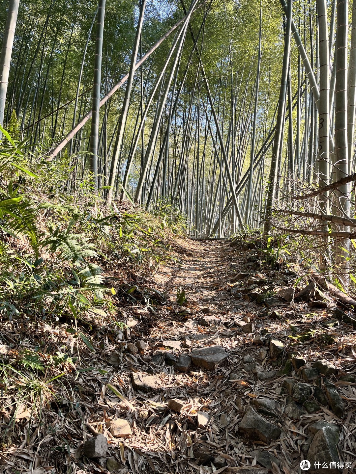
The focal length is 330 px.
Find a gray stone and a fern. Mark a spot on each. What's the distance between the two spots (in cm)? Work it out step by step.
Gray stone: at (258, 427), depth ≈ 157.0 cm
Fern: at (72, 246), depth ≈ 214.0 cm
Difference in the image plane ≈ 136.6 cm
Depth difference = 214.0 - 157.0 = 57.0 cm
Straight-line distance = √(difference in the image plane² + depth difference²) = √(136.6² + 57.0²) = 148.0 cm
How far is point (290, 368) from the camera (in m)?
1.878
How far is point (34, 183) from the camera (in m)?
2.713
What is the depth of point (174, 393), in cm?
189.1
